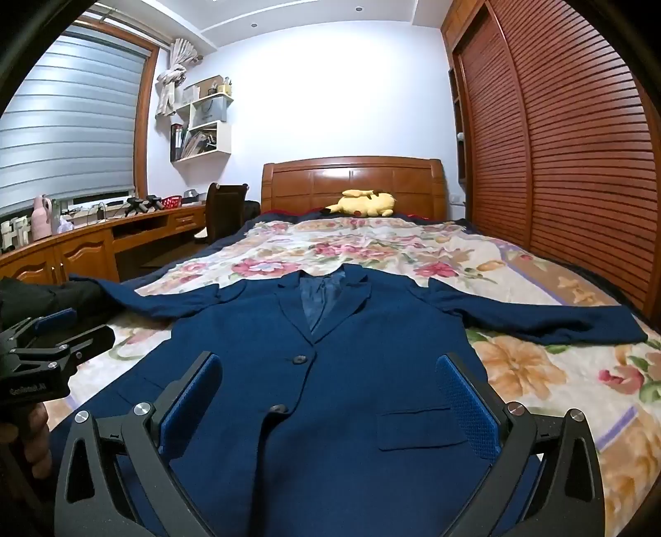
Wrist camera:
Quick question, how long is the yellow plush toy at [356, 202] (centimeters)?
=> 36.7cm
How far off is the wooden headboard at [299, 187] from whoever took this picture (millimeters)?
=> 1825mm
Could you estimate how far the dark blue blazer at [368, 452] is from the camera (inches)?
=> 6.6in
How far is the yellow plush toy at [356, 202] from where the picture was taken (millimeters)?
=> 1609mm
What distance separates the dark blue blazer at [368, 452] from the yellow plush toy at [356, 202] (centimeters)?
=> 158.9cm
